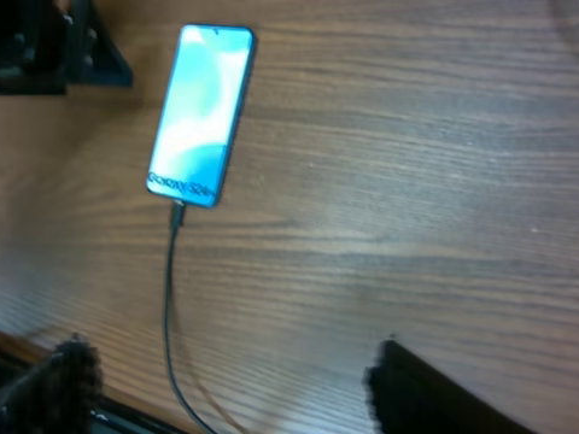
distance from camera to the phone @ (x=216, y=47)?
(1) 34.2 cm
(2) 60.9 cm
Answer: (1) 34.2 cm
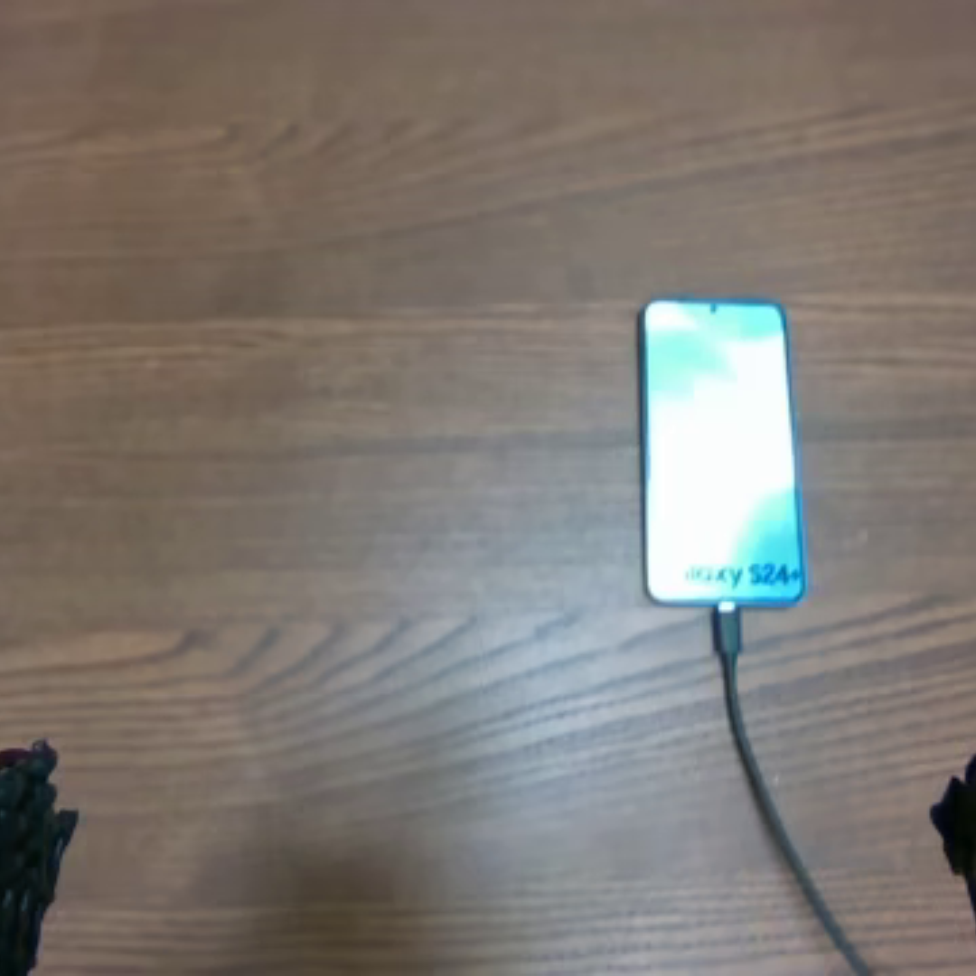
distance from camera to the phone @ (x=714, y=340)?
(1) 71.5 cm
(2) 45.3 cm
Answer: (2) 45.3 cm
